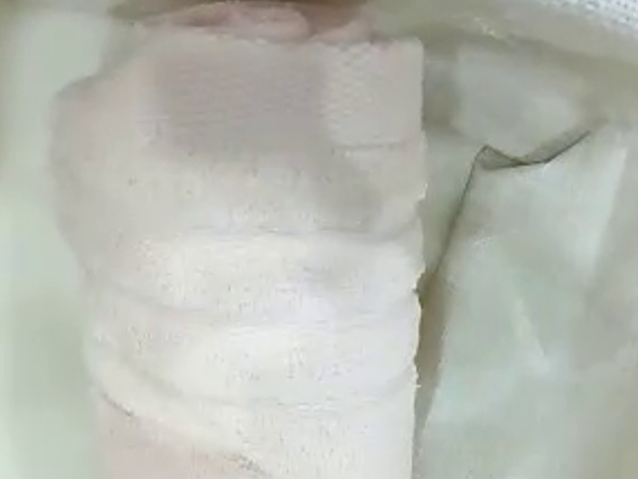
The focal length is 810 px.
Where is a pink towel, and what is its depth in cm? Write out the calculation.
Position in the image: (249, 421)
Edge pixels: (92, 381), (415, 381)
Size in the image = 415 − 92 = 323 px
Physical size ≈ 7.1 cm
Distance from the camera = focal length × physical size / size in the image = 810 × 7.1 / 323 = 17.8 cm
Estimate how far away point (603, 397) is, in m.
0.215
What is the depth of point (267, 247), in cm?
14.5
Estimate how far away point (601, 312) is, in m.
0.217
